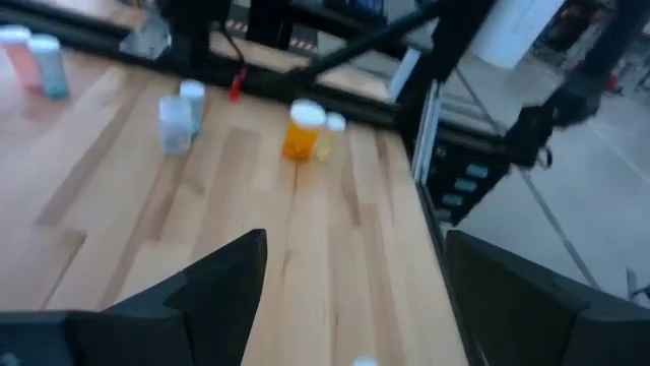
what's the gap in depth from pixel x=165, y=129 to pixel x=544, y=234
163.0 centimeters

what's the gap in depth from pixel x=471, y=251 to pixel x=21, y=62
26.2 centimeters

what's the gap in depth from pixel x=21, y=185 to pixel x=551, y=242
165.2 centimeters

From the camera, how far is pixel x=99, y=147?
35.0 centimeters

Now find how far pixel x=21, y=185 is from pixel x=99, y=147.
7.5 centimeters

